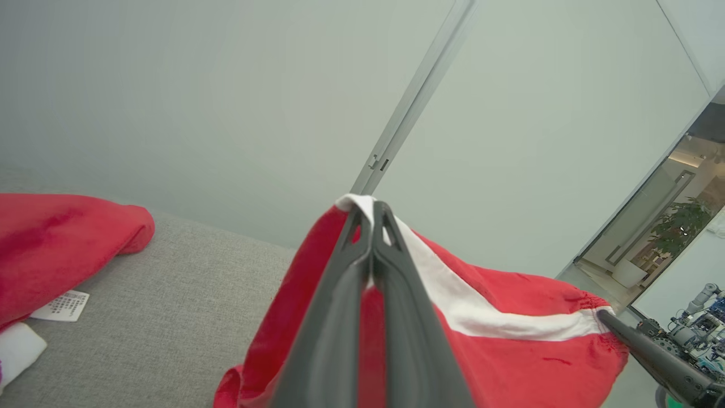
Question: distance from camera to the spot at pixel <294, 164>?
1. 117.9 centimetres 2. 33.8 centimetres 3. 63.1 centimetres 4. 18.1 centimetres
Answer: 3

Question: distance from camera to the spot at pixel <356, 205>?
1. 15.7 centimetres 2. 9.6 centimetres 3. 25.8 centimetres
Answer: 2

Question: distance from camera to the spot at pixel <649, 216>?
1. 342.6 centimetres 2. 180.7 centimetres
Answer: 1

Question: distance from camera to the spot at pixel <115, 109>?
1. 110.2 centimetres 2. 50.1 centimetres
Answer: 2

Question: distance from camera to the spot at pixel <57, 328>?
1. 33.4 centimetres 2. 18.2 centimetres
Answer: 2

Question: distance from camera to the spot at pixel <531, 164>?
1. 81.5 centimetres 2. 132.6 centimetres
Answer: 1

